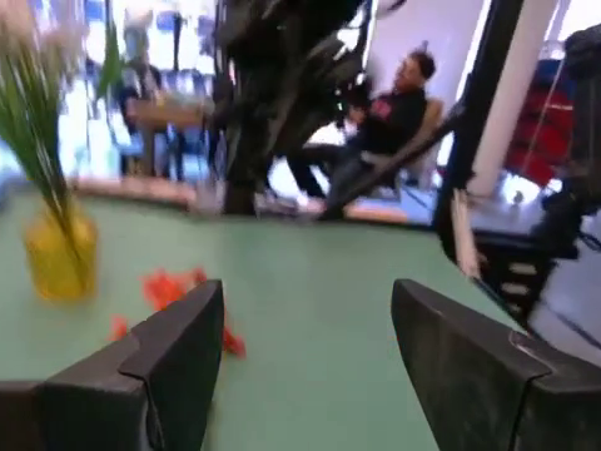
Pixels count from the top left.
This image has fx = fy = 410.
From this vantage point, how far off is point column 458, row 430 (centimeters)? Approximately 7.8 centimeters
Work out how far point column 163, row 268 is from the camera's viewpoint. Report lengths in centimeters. Approximately 50.9 centimeters
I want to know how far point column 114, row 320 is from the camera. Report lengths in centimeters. Approximately 39.9 centimeters
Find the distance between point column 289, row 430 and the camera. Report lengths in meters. Approximately 0.314 meters
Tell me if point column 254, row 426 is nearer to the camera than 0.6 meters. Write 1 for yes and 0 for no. 1
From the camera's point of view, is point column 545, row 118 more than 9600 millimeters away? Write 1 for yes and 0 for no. 0
